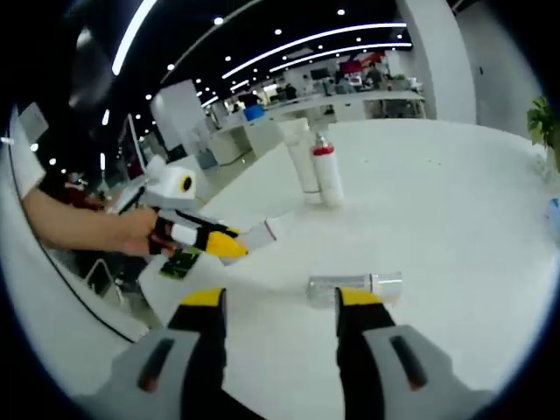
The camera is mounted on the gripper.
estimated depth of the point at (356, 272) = 0.241 metres
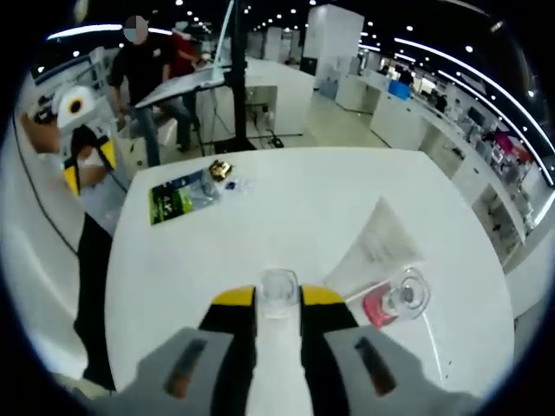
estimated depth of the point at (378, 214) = 0.132 metres
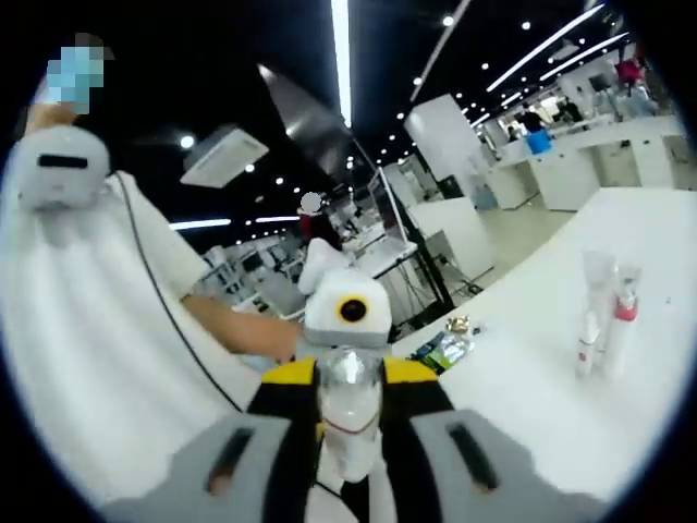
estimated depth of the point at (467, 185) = 3.905 metres
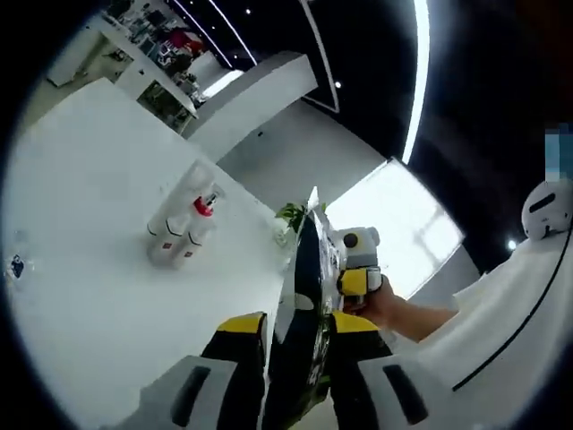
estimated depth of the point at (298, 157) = 3.003 metres
